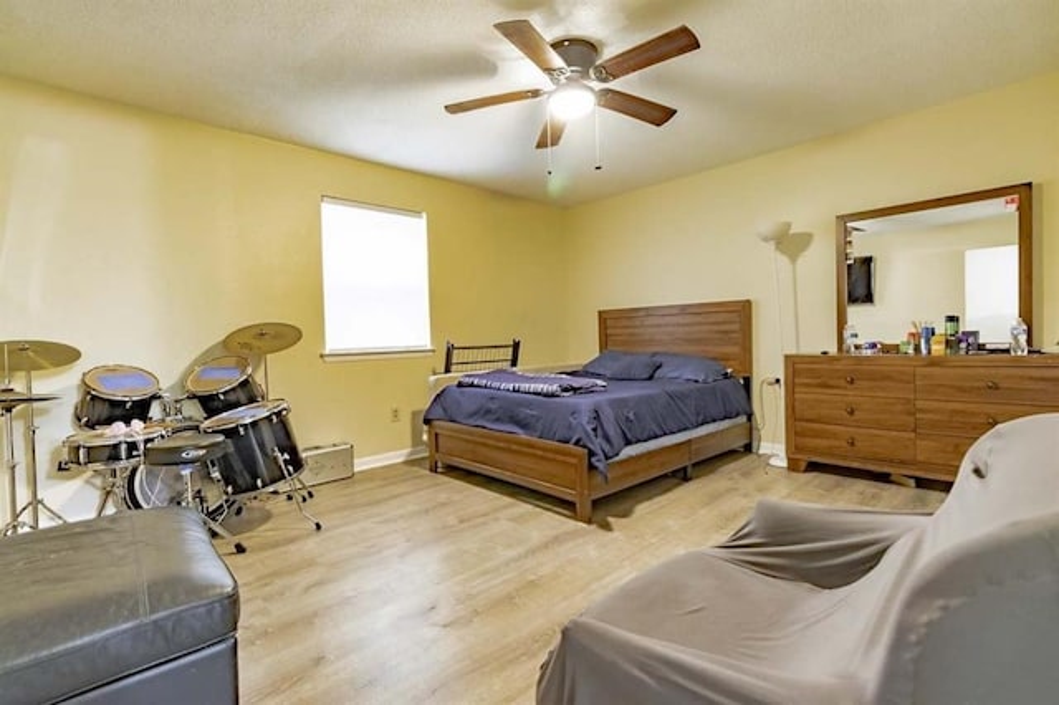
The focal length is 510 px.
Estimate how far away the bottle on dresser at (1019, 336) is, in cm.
304.9
